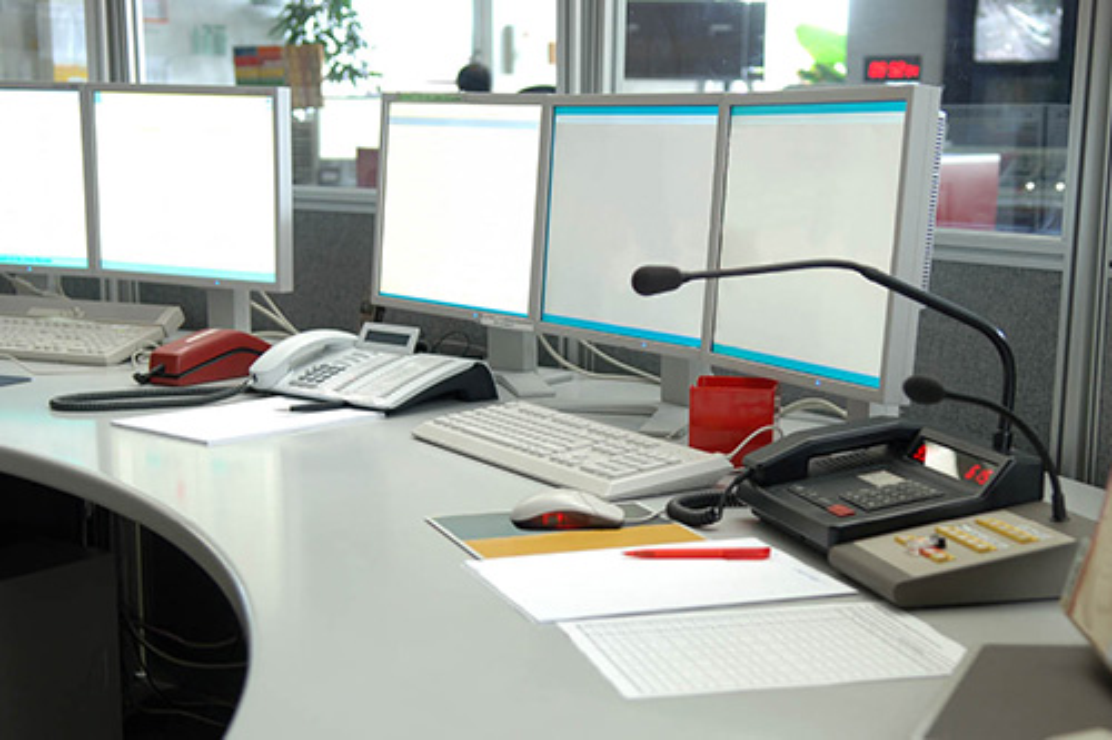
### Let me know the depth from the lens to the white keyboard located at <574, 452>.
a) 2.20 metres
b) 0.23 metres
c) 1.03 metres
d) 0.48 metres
a)

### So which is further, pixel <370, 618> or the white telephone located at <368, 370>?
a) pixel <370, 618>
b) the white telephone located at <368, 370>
b)

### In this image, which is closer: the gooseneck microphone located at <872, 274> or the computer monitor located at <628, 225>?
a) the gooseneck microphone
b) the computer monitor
a)

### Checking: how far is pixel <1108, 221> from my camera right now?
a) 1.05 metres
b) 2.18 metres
b)

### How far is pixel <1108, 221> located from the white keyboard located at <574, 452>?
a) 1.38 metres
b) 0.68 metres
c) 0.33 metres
b)

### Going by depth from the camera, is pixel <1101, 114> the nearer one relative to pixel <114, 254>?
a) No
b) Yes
b)

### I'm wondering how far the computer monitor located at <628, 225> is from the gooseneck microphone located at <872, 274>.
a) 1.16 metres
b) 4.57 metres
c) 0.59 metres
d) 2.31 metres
c)

